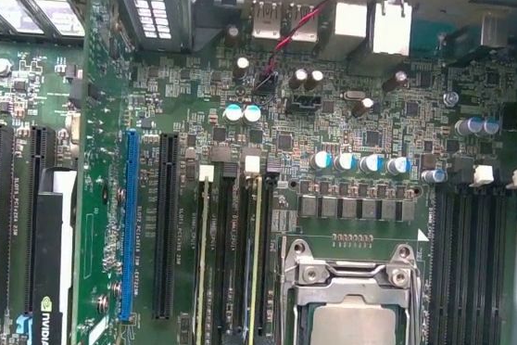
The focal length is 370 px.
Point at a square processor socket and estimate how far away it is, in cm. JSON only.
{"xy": [354, 336], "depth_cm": 18.4}
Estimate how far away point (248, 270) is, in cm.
17.7
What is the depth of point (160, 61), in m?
0.184
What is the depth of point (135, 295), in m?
0.184
